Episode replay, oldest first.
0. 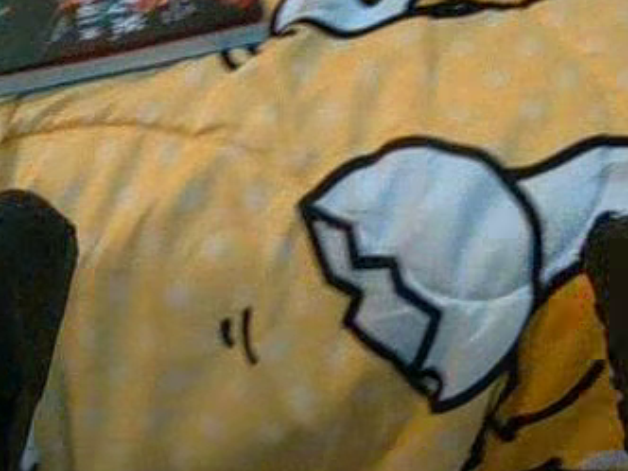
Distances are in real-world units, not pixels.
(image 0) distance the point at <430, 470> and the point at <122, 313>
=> Looks like 6.0 inches.
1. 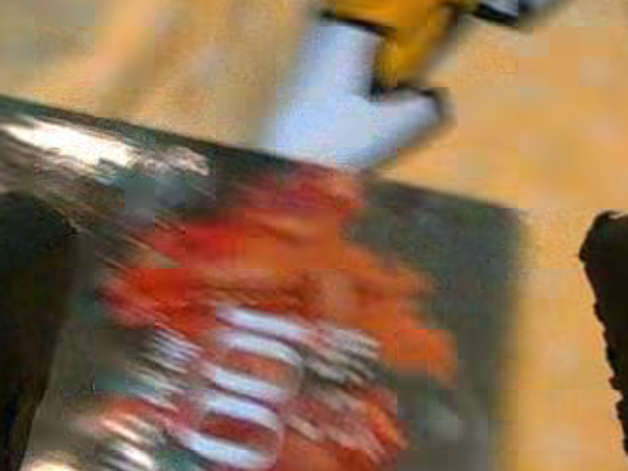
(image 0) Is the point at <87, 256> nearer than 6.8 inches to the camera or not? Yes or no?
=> no
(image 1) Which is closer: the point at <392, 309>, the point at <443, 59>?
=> Pretty sure it's the point at <392, 309>.
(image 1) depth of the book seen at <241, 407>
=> About 8.0 inches from the camera.
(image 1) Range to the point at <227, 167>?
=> 9.6 inches or so.
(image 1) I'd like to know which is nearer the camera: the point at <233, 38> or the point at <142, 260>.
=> The point at <142, 260> is closer.
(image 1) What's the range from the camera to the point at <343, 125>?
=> Looks like 10.4 inches.
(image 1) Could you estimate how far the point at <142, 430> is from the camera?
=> 7.9 inches.
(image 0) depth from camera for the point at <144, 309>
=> I'd say 13.6 inches.
